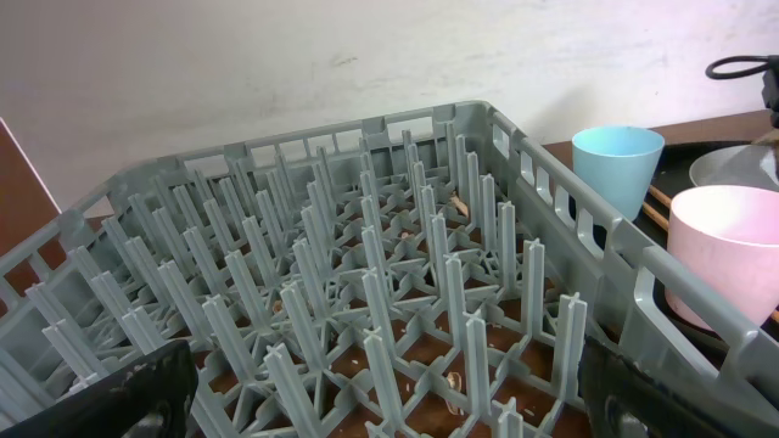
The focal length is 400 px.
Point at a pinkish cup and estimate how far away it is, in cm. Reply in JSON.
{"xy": [724, 257], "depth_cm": 23.9}
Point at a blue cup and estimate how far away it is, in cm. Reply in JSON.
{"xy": [617, 164], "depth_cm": 35.6}
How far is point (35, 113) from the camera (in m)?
0.57
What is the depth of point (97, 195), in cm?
44.5
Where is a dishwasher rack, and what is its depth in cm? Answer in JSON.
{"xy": [366, 280], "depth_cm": 24.5}
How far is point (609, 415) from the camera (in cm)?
8.4
